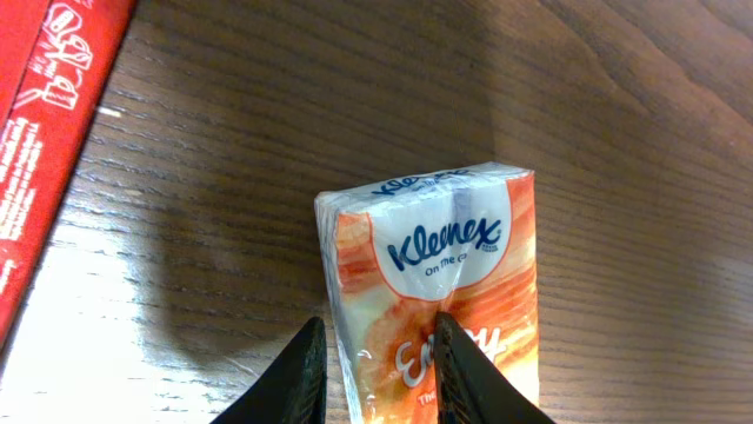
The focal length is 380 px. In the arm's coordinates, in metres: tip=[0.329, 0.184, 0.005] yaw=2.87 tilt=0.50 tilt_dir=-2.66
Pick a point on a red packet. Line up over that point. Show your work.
Red packet: pixel (61, 34)
Going straight down, the gripper lands at: (372, 350)
Error right in the image ≈ -0.061 m
Error up in the image ≈ 0.068 m
Image right, in the arm's axes = (cos(yaw), sin(yaw)) = (cos(2.87), sin(2.87)) = (-0.963, 0.268)
Image up, in the arm's axes = (-sin(yaw), cos(yaw)) = (-0.268, -0.963)
Move = error right * image right + error up * image up = -0.061 * (-0.963, 0.268) + 0.068 * (-0.268, -0.963) = (0.041, -0.082) m
New position = tip + move = (0.329, 0.184) + (0.041, -0.082) = (0.370, 0.102) m
Distance to move = sqrt(0.041^2 + (-0.082)^2) = 0.092 m
Lined up to begin with (within 0.02 m)? 0.092 >= 0.02, so no
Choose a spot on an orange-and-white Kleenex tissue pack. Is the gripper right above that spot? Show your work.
Orange-and-white Kleenex tissue pack: pixel (427, 236)
Going straight down, the gripper lands at: (372, 350)
Error right in the image ≈ 0.008 m
Error up in the image ≈ 0.029 m
Image right, in the arm's axes = (cos(yaw), sin(yaw)) = (cos(2.87), sin(2.87)) = (-0.963, 0.268)
Image up, in the arm's axes = (-sin(yaw), cos(yaw)) = (-0.268, -0.963)
Move = error right * image right + error up * image up = 0.008 * (-0.963, 0.268) + 0.029 * (-0.268, -0.963) = (-0.015, -0.026) m
New position = tip + move = (0.329, 0.184) + (-0.015, -0.026) = (0.314, 0.158) m
Distance to move = sqrt((-0.015)^2 + (-0.026)^2) = 0.030 m
Lined up (within 0.02 m)? 0.030 >= 0.02, so no
